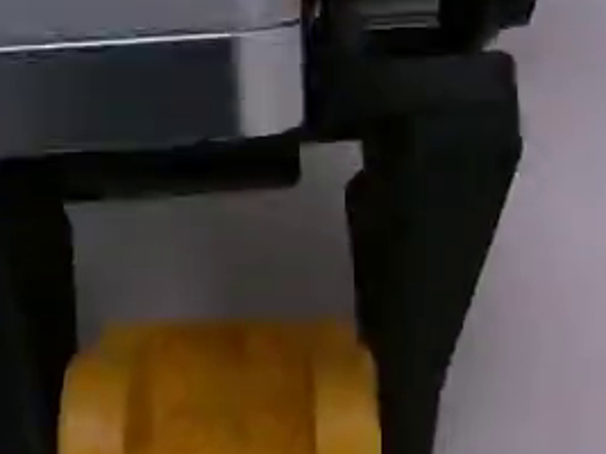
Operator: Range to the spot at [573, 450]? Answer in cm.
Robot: Depth: 18.1 cm.
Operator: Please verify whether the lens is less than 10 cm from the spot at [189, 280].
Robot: nope
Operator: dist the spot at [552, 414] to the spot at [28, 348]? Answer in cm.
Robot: Somewhere around 10.9 cm.
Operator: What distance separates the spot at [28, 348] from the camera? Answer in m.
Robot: It's 0.141 m away.
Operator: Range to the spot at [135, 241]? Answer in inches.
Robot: Approximately 8.5 in.
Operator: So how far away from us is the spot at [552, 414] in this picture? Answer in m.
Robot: The spot at [552, 414] sits about 0.187 m away.
